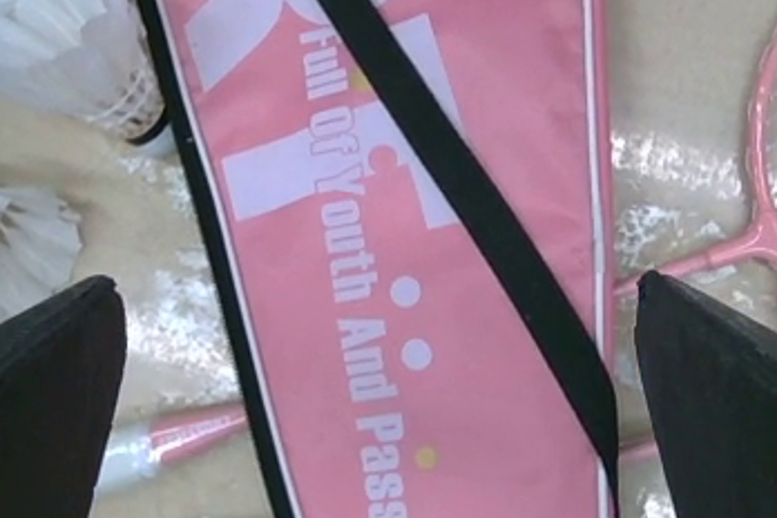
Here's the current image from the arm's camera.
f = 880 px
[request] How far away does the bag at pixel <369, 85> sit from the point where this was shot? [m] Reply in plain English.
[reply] The distance between the camera and the bag at pixel <369, 85> comes out to 0.351 m.
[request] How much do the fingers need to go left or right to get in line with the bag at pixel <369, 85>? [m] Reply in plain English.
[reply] With respect to the gripper tips, the lateral displacement of the bag at pixel <369, 85> is 0.006 m left.
